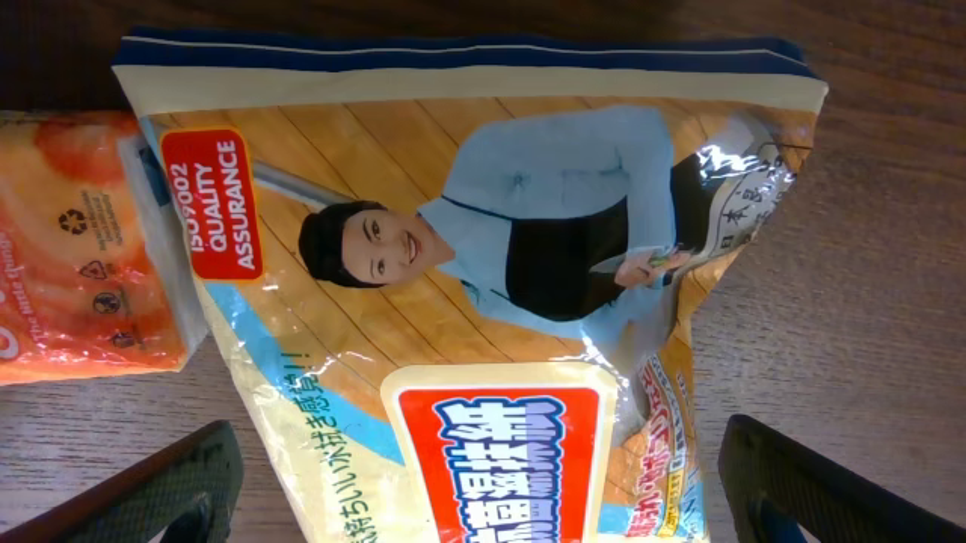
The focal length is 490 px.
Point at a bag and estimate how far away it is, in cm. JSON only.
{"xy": [101, 317], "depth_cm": 9.8}
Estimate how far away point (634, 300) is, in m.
0.100
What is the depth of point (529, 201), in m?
0.088
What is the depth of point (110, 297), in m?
0.097
